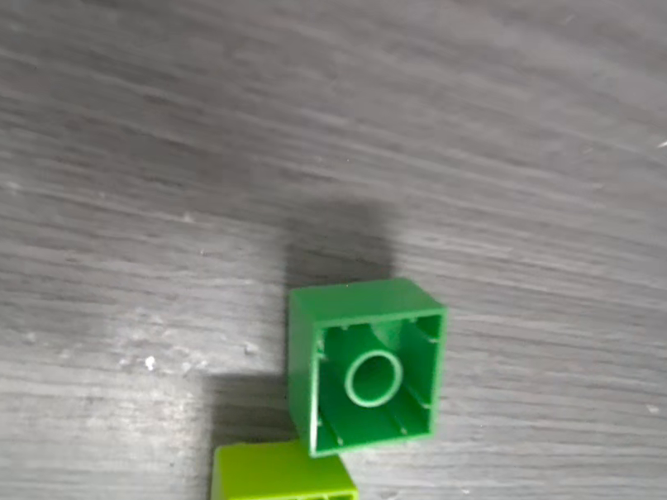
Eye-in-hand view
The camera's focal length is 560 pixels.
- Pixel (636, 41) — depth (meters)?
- I'd estimate 0.153 m.
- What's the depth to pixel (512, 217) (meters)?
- The camera is 0.154 m from pixel (512, 217).
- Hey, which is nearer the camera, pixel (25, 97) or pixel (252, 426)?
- Pixel (25, 97), I think.
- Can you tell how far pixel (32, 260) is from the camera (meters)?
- Depth: 0.113 m.
